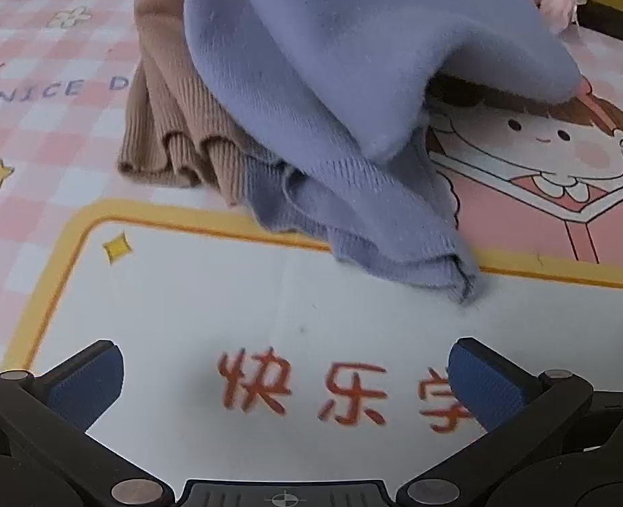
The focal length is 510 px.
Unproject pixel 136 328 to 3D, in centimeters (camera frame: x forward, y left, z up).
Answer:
(19.0, 6.8, -3.0)

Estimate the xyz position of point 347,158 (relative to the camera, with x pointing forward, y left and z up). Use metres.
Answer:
(0.197, -0.014, 0.037)

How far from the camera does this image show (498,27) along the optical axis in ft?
0.800

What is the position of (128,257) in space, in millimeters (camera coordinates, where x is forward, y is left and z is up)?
(209, 79, -2)

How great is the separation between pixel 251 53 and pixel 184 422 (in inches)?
6.21

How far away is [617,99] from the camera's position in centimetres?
33.7

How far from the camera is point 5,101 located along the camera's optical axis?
27.1 centimetres

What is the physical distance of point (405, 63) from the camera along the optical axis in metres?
0.180

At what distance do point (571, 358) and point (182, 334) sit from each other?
0.164 m

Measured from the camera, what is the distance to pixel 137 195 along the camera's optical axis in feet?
0.758

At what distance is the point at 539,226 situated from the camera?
0.795 feet

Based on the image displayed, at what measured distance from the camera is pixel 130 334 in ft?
0.616

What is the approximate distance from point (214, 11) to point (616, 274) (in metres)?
0.238

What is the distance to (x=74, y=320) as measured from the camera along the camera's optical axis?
188 mm

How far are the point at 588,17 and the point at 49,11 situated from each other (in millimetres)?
521

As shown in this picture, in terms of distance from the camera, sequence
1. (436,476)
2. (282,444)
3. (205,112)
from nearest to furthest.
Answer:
(436,476) → (282,444) → (205,112)

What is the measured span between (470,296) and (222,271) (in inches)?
4.22

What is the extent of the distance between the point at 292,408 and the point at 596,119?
0.960ft

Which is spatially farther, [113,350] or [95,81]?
[95,81]

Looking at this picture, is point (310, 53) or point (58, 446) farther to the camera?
point (310, 53)

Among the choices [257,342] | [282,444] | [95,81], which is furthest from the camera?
[95,81]

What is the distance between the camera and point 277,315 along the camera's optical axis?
0.200m

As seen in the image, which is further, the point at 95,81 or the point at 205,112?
the point at 95,81
